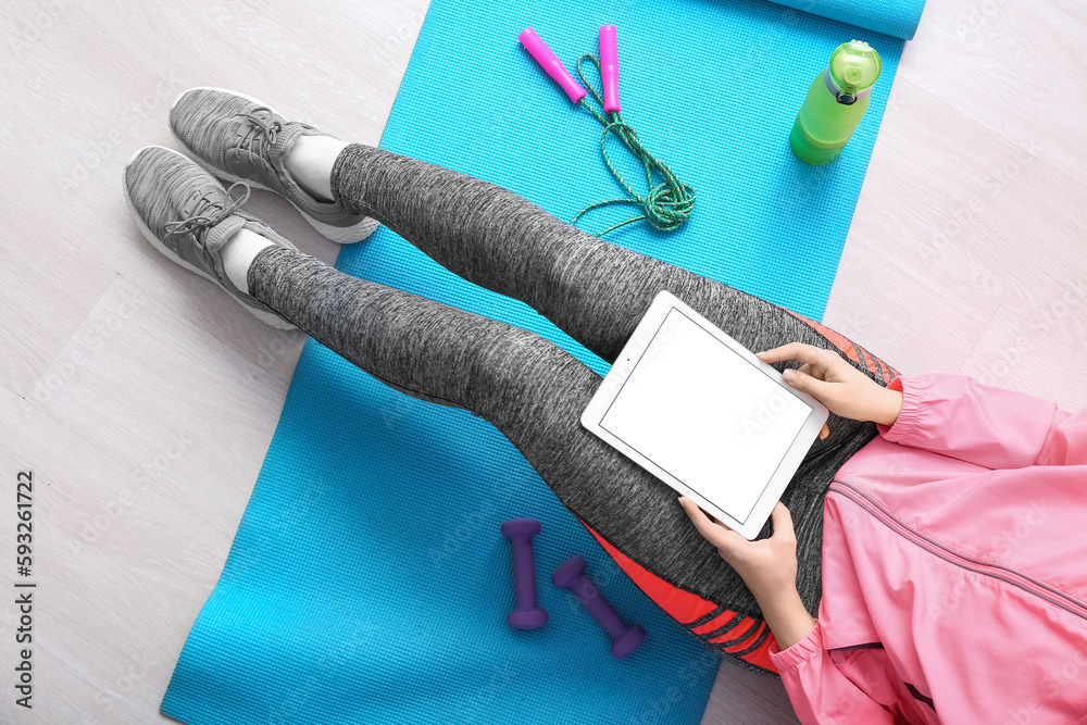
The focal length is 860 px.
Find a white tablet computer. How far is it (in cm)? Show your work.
Position in the image: (706, 415)
Edge pixels: (623, 348), (786, 485)
Apparent span = sqrt((786 - 623)**2 + (485 - 348)**2) = 213 px
Physical span ~ 21.5 cm
Depth = focal length * physical span / apparent span = 860 * 21.5 / 213 = 86.8 cm
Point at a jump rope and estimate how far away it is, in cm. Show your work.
Position in the image: (659, 192)
Edge pixels: (528, 27), (674, 229)
Apparent span = sqrt((674 - 528)**2 + (229 - 27)**2) = 249 px
Physical span ~ 33.2 cm
Depth = focal length * physical span / apparent span = 860 * 33.2 / 249 = 114.7 cm
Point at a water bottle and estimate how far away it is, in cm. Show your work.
Position in the image: (835, 103)
Edge pixels: (804, 161), (867, 44)
Apparent span = sqrt((867 - 804)**2 + (161 - 44)**2) = 133 px
Physical span ~ 16.4 cm
Depth = focal length * physical span / apparent span = 860 * 16.4 / 133 = 106.0 cm
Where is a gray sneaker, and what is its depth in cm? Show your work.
Position in the image: (257, 153)
Edge pixels: (180, 95), (367, 236)
Apparent span = sqrt((367 - 180)**2 + (236 - 95)**2) = 234 px
Physical span ~ 30.1 cm
Depth = focal length * physical span / apparent span = 860 * 30.1 / 234 = 110.6 cm
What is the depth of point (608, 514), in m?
0.86
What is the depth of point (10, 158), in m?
1.12
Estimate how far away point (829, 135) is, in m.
1.09
